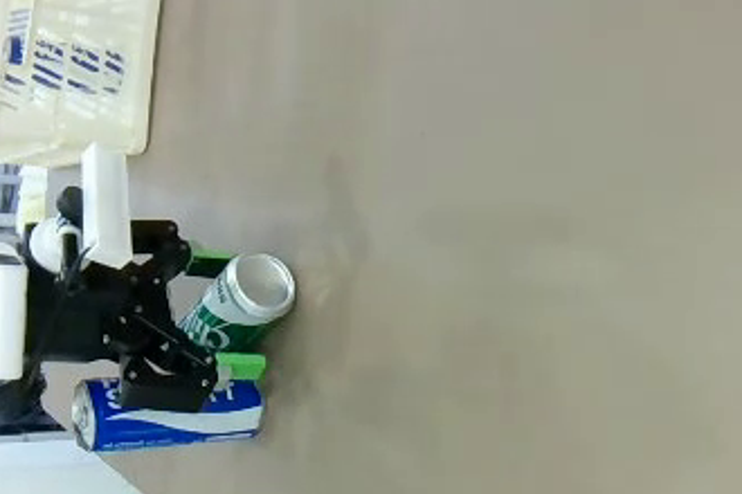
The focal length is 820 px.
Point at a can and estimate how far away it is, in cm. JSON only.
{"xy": [104, 427], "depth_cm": 48.0}
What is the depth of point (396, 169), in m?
0.444
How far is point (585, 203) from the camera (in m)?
0.337
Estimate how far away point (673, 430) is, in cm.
30.1
